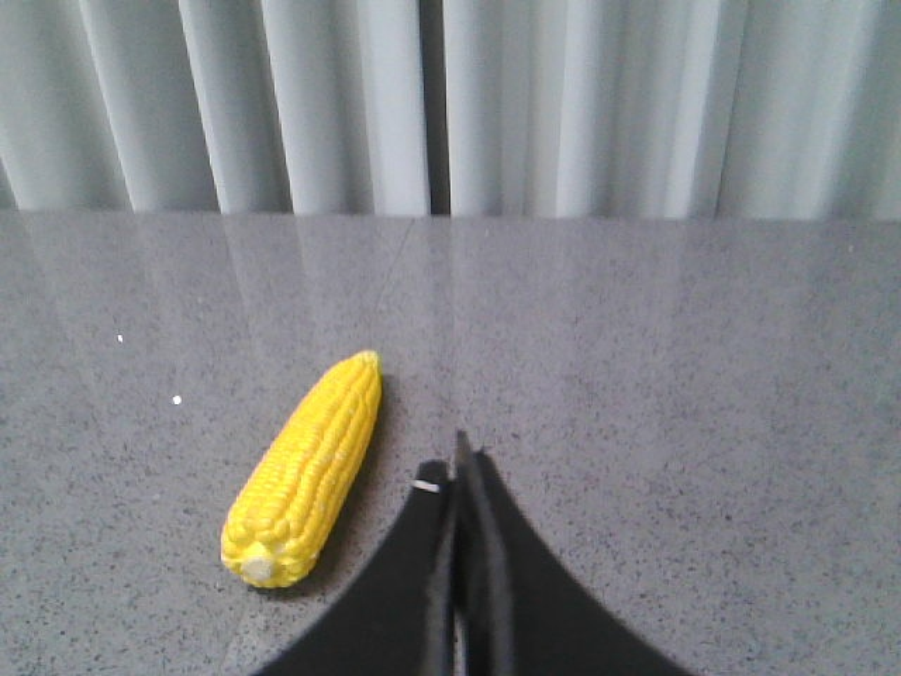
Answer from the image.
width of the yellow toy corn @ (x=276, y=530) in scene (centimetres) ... 4.6
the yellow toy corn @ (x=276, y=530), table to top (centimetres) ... 4.9
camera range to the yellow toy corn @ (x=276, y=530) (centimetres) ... 31.6
